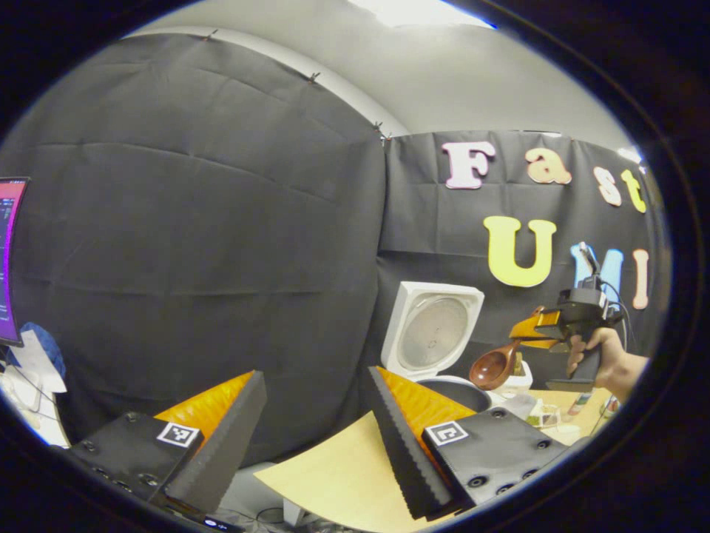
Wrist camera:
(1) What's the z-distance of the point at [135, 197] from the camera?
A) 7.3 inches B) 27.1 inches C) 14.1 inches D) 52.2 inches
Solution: C
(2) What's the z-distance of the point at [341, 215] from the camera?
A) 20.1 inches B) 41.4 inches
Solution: B
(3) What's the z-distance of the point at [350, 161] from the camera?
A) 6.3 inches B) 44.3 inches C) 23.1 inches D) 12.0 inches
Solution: B
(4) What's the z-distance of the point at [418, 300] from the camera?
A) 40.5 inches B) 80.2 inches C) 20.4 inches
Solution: C
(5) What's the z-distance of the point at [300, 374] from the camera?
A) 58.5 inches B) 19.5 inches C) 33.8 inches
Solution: C
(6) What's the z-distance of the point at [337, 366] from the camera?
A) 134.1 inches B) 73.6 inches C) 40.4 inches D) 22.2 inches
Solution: C
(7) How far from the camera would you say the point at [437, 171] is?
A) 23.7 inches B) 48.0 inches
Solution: B
